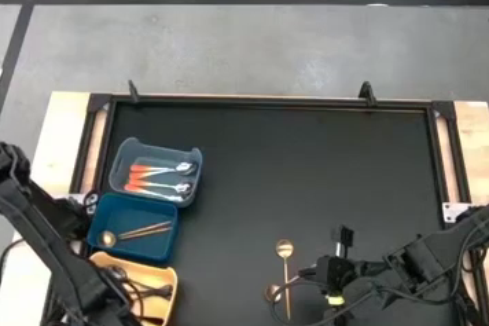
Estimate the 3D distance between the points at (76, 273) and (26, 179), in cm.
17.1
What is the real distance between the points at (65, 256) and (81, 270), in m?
0.032
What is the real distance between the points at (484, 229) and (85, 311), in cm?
60.6
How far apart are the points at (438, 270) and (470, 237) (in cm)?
6.9
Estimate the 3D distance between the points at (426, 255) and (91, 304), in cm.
50.8
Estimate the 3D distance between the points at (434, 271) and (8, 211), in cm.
63.2
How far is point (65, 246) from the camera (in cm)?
65.3
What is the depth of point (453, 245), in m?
0.657
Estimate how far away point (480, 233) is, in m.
0.651
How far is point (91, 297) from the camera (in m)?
0.647
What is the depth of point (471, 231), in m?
0.655
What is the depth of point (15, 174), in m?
0.662
